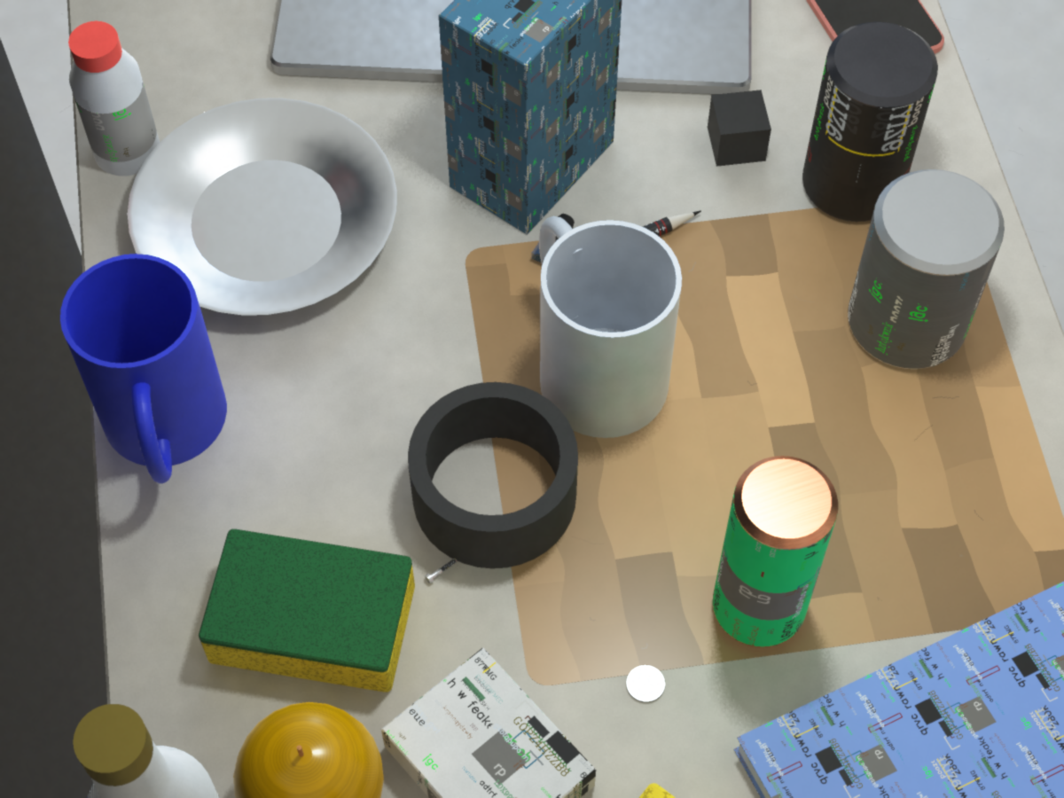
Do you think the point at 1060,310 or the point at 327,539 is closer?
the point at 327,539

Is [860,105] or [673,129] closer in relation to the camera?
[860,105]

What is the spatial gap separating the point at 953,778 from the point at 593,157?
1.510ft

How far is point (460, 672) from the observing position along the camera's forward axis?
0.99 metres

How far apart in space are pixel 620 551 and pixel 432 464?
121mm

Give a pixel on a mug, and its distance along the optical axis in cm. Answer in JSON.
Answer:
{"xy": [160, 387], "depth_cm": 101.2}

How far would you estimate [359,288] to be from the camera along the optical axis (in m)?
1.15

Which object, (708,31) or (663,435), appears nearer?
(663,435)

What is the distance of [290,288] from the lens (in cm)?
113.7

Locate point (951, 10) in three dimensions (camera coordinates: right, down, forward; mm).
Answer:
(546, -506, 2379)

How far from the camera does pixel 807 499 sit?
92.3cm

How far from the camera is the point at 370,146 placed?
3.868ft

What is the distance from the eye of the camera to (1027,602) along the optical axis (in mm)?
1019

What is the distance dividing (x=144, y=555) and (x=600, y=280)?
0.31m

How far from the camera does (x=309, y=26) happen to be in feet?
4.08

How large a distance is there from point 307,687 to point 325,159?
1.186 ft

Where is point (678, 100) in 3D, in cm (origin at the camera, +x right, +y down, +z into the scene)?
(9.8, -20.0, 122.5)

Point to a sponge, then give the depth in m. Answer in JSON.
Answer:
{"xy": [308, 610], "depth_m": 0.999}

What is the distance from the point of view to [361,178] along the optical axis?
46.30 inches
